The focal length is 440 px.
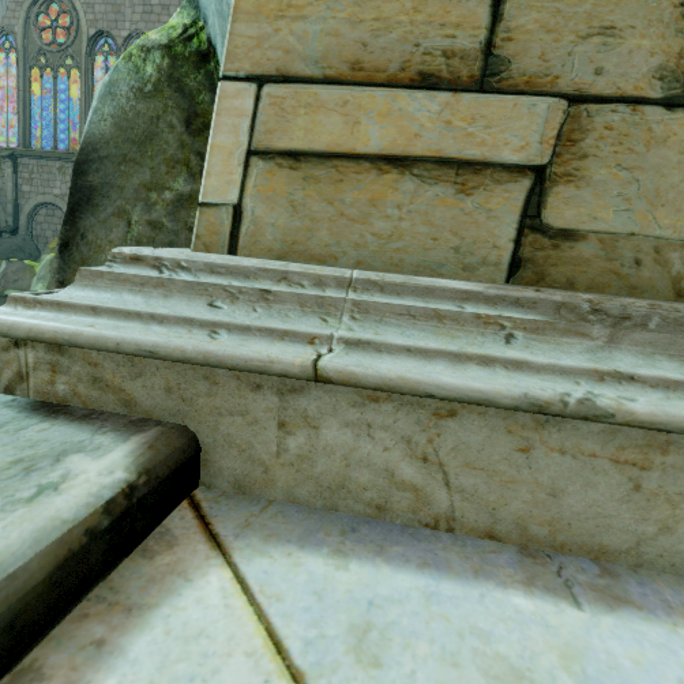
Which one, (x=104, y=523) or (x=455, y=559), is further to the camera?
(x=455, y=559)

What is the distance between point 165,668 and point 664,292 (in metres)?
1.21

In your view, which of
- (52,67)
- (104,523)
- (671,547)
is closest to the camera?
(104,523)

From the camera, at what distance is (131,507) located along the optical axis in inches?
30.3

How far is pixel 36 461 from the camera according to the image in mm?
789

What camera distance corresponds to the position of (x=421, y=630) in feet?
2.22

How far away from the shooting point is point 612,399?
77 cm

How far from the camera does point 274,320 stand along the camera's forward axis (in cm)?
100

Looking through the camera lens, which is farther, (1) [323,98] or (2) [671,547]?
(1) [323,98]

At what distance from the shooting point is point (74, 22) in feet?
80.5

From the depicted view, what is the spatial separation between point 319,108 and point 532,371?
0.86 metres

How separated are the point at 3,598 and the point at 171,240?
5.14 ft

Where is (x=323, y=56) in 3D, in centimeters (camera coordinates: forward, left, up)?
(111, 5, 76)

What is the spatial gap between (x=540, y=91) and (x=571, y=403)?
0.77 m

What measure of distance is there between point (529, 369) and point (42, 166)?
33204 mm

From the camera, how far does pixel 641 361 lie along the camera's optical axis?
866 millimetres

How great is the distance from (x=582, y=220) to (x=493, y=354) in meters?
0.47

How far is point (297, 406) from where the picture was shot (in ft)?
3.01

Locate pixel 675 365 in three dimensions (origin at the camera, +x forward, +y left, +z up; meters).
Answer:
(0.85, -0.67, -0.05)

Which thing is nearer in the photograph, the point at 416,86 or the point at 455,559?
the point at 455,559

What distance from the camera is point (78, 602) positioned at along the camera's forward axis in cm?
68

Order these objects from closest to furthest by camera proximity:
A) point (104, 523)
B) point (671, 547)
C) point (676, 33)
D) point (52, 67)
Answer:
point (104, 523) → point (671, 547) → point (676, 33) → point (52, 67)

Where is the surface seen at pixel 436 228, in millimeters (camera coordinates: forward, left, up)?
(1102, -247, 298)
